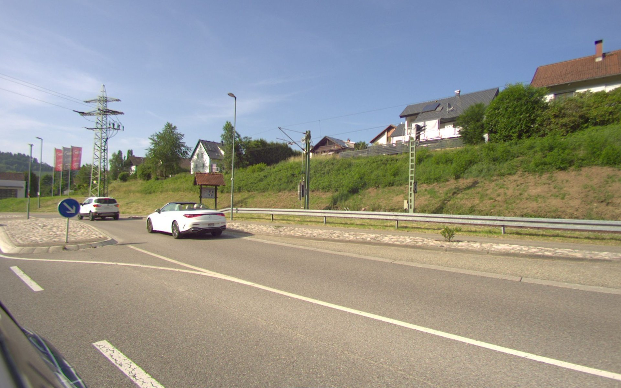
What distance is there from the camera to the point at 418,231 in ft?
44.1

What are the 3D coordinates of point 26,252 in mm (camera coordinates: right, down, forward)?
(-7830, 1628, 9033)

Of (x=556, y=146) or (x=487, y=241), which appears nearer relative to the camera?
(x=487, y=241)

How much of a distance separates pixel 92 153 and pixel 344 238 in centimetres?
3780

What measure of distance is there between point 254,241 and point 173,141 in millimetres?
76712

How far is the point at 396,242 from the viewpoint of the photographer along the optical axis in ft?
32.2

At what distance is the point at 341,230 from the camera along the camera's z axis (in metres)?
14.0

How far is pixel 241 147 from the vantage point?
208 feet

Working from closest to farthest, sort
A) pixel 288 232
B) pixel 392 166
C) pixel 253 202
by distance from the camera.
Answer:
pixel 288 232, pixel 392 166, pixel 253 202

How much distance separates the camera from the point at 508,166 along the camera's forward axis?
2414cm

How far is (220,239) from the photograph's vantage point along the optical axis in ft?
38.0

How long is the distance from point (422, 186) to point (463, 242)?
18976 millimetres

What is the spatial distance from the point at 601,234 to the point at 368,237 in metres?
7.55

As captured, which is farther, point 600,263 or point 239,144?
point 239,144

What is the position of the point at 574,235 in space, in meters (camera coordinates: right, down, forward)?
(8.94, 1.38, 10.73)

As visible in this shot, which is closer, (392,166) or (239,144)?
(392,166)

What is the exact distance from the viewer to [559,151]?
2196 centimetres

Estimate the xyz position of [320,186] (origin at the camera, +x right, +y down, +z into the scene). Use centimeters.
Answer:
(162, -67, 3651)

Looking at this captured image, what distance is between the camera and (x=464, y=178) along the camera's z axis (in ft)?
84.6

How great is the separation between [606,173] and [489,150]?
8563 mm

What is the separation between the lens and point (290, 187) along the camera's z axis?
4005 centimetres

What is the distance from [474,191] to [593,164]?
6843mm

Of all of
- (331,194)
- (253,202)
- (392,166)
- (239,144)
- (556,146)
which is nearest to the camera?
(556,146)
